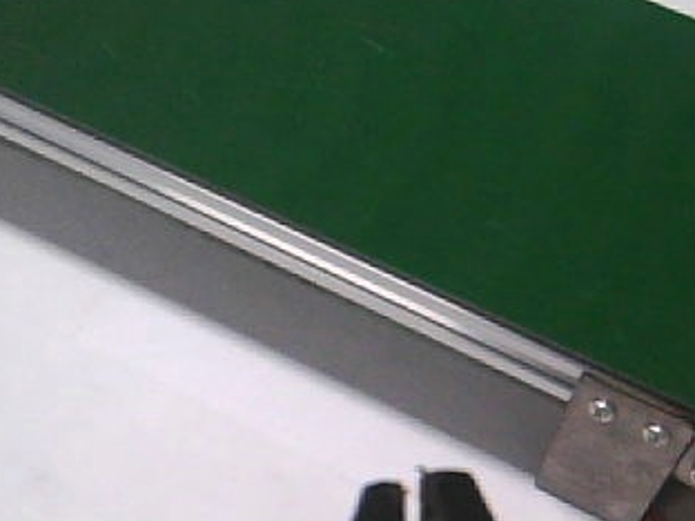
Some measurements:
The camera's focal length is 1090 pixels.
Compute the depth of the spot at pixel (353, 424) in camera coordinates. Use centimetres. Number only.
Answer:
35.4
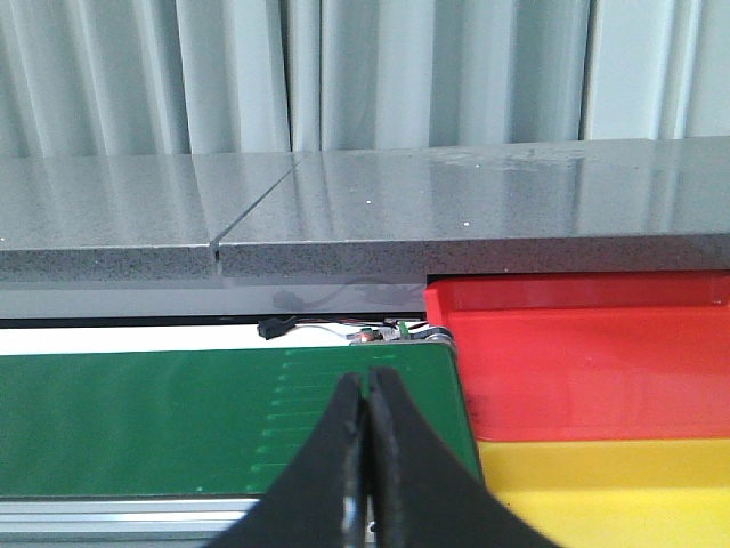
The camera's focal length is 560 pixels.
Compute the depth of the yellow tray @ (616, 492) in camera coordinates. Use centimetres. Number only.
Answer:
36.0
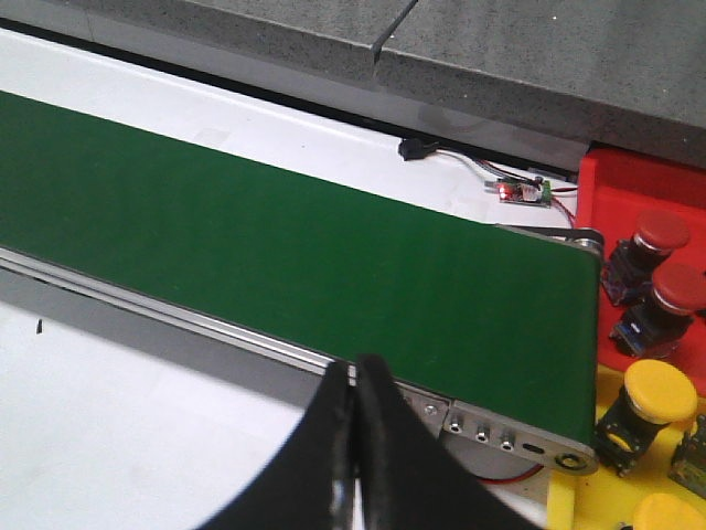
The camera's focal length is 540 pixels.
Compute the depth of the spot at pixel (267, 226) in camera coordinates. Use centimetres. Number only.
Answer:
38.3
